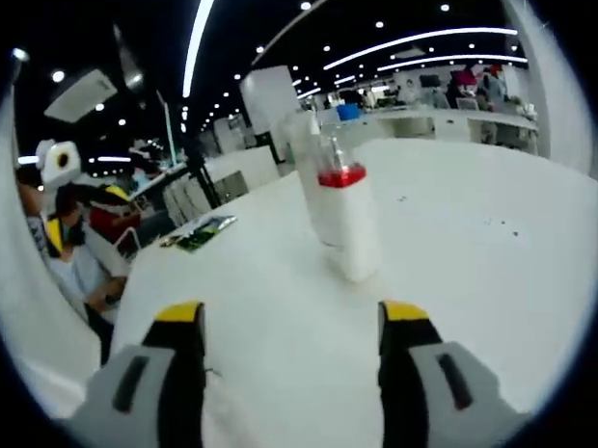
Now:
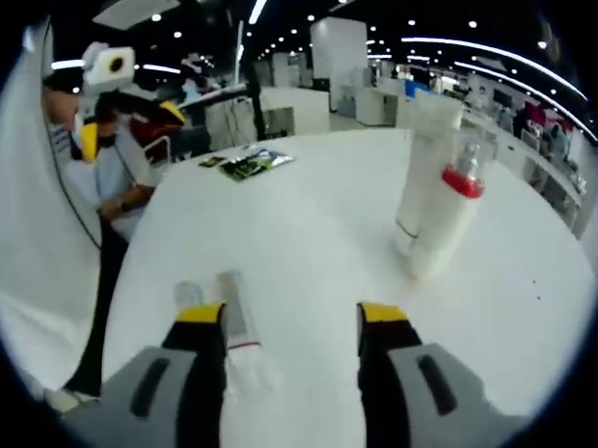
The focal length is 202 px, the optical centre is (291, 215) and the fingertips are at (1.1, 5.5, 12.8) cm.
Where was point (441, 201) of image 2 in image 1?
[330, 204]
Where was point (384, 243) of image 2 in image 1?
[320, 263]
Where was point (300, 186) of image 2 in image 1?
[246, 240]
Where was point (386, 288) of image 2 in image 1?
[332, 302]
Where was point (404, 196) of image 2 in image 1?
[311, 214]
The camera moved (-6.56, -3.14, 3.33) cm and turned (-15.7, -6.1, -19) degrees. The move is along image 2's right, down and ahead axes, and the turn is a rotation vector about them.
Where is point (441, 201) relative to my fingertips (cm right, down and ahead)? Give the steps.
In image 1: (330, 204)
Lens distortion: too large to triangulate
Depth ≈ 13.7 cm
Right of the camera ≈ 12.7 cm
Down from the camera ≈ -1.1 cm
From the fingertips = (right, down, depth) - fingertips = (12.7, -1.1, 13.7) - (1.1, 5.5, 12.8) = (11.6, -6.6, 0.9) cm
Between the fingers? no
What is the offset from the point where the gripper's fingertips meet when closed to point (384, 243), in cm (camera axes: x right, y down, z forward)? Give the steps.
In image 1: (320, 263)
Lens distortion: too large to triangulate
Depth ≈ 23.6 cm
Right of the camera ≈ 11.8 cm
Down from the camera ≈ 3.6 cm
From the fingertips = (right, down, depth) - fingertips = (11.8, 3.6, 23.6) - (1.1, 5.5, 12.8) = (10.7, -1.9, 10.8) cm
Between the fingers? no
